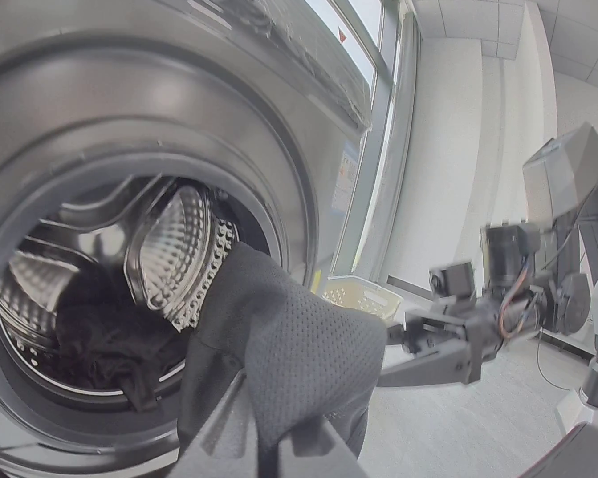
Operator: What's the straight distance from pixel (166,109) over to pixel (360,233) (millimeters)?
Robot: It's about 2078 millimeters.
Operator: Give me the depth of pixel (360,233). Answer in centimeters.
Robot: The camera is 210.6 centimeters from pixel (360,233).
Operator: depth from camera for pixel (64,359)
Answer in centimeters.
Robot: It's about 23.5 centimeters away.
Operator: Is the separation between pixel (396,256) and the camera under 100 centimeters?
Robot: No
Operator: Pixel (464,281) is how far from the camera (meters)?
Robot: It's about 0.192 meters away.
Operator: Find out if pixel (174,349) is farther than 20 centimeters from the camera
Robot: Yes
